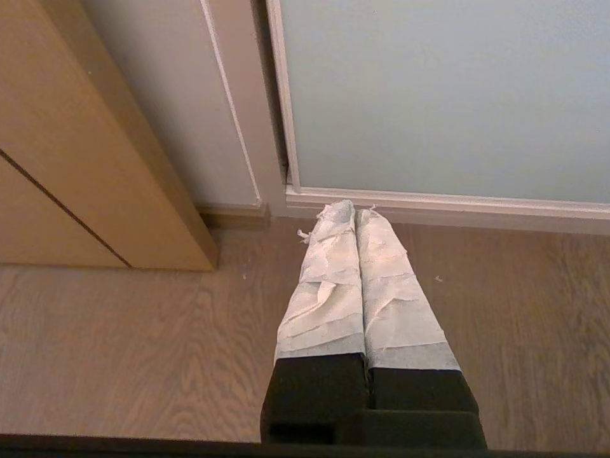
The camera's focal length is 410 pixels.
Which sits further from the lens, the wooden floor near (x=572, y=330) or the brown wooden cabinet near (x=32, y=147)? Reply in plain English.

Of the brown wooden cabinet near (x=32, y=147) and the wooden floor near (x=572, y=330), the camera is farther from the wooden floor.

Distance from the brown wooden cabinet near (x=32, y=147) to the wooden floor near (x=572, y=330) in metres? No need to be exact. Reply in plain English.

From the wooden floor near (x=572, y=330) to the brown wooden cabinet near (x=32, y=147) it is 0.84 meters.

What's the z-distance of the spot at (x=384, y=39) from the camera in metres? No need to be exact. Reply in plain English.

Judging by eye, the spot at (x=384, y=39) is 0.45 meters from the camera.

